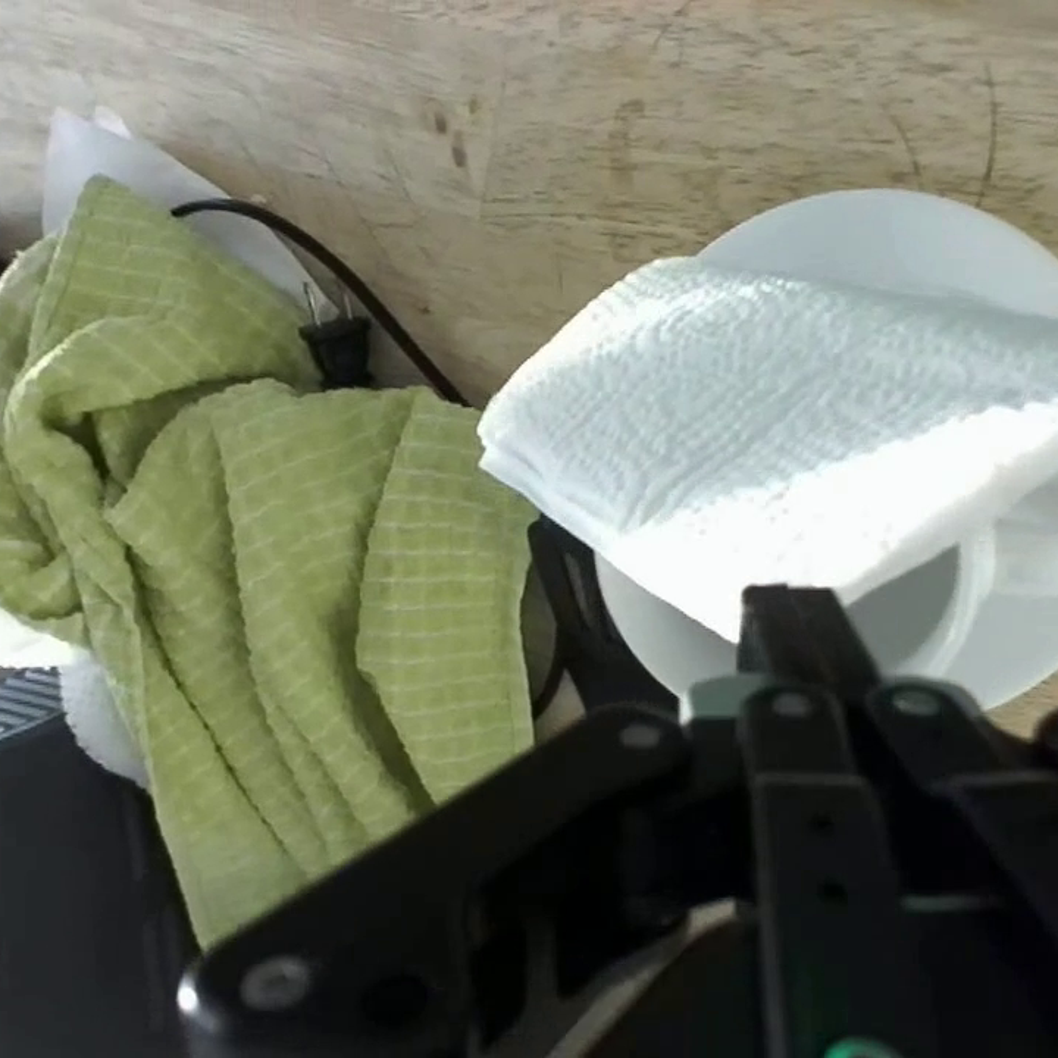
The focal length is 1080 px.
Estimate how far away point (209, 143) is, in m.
0.454
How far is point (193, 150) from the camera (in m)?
0.459
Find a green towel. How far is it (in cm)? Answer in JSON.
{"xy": [253, 531], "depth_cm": 39.2}
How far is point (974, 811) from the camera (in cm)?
9.9
